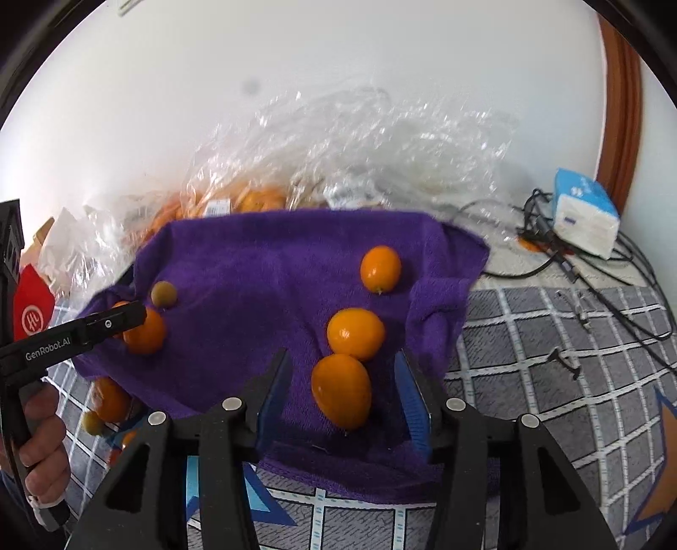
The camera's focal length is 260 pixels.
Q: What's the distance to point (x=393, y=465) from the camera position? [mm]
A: 87 mm.
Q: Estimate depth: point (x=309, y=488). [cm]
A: 10.8 cm.
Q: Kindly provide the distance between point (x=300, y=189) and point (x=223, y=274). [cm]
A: 13.0 cm.
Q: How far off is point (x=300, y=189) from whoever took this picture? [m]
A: 0.287 m.
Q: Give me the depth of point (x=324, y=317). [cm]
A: 18.8 cm.
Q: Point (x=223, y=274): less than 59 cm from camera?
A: Yes.
